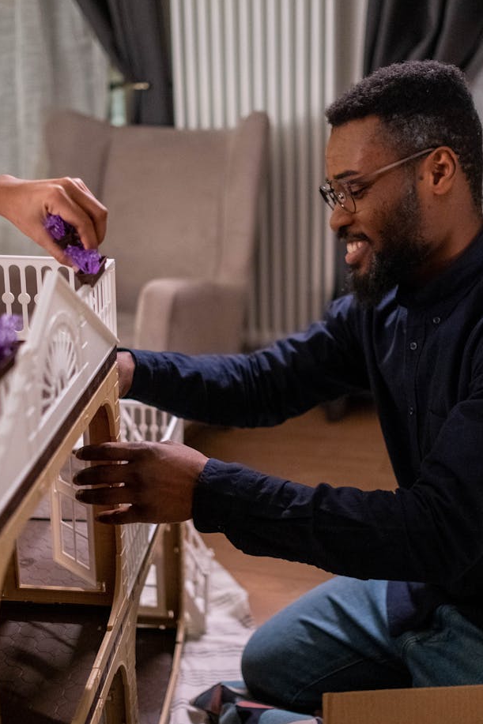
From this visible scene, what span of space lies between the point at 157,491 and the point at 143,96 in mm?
2475

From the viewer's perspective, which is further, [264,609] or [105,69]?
[105,69]

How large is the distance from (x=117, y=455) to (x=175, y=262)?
194 centimetres

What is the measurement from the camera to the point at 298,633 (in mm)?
1615

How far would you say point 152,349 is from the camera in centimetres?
258

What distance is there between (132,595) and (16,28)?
8.48 feet

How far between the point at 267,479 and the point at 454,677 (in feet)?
1.51

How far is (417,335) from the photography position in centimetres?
143

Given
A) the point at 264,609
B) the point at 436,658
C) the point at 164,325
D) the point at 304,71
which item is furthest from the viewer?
the point at 304,71

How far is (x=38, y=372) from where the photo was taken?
818 millimetres

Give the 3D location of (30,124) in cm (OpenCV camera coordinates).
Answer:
(-77, -87, 339)

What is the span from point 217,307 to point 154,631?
1239 mm

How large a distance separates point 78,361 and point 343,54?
8.06ft

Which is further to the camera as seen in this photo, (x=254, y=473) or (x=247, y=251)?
(x=247, y=251)

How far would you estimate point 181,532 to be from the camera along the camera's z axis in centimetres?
180

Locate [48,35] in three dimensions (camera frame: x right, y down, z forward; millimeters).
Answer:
(-692, -1172, 3336)

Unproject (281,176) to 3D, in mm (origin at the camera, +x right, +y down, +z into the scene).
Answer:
(141, -651, 3236)

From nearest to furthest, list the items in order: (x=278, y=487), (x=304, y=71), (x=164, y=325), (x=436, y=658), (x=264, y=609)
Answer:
(x=278, y=487) < (x=436, y=658) < (x=264, y=609) < (x=164, y=325) < (x=304, y=71)

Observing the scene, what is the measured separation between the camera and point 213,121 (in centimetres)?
327

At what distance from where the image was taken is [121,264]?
9.91ft

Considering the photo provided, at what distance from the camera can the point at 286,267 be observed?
3.30 m

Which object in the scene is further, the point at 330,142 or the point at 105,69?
the point at 105,69

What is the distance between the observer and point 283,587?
2174mm
